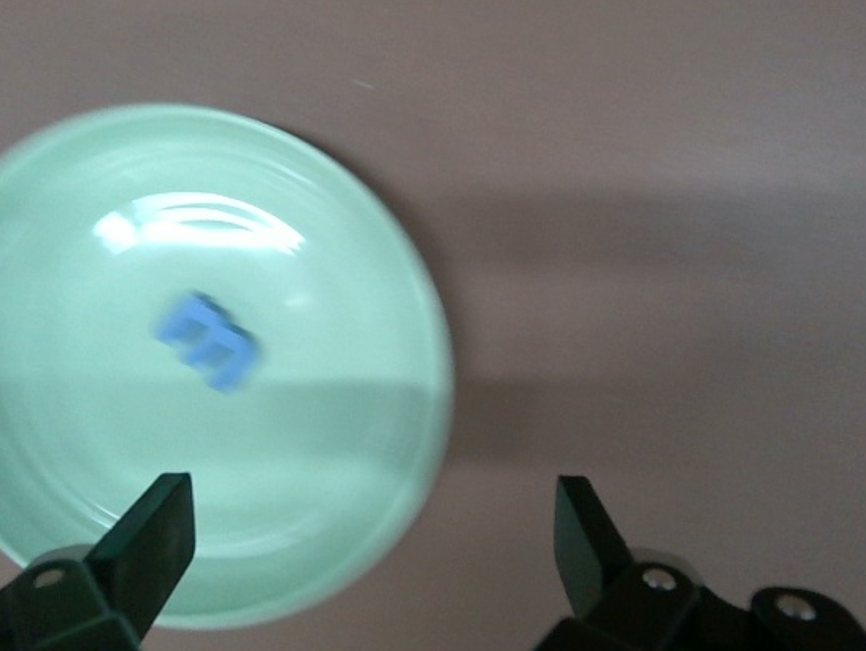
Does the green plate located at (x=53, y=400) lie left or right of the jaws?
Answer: left
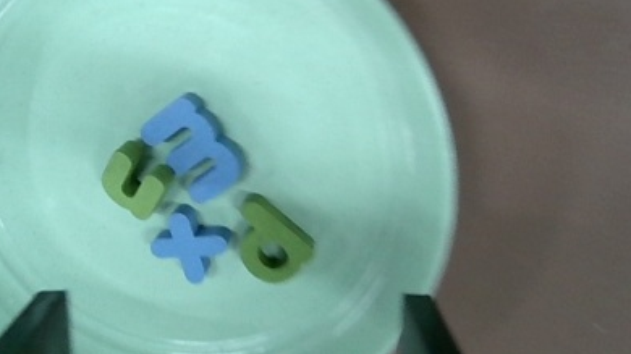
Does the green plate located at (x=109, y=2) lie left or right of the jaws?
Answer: left
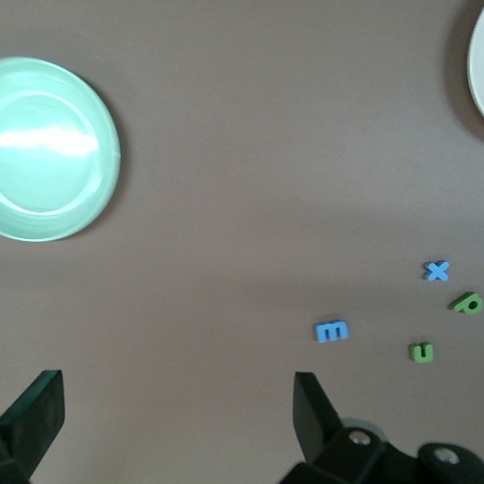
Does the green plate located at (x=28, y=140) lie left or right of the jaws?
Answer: left
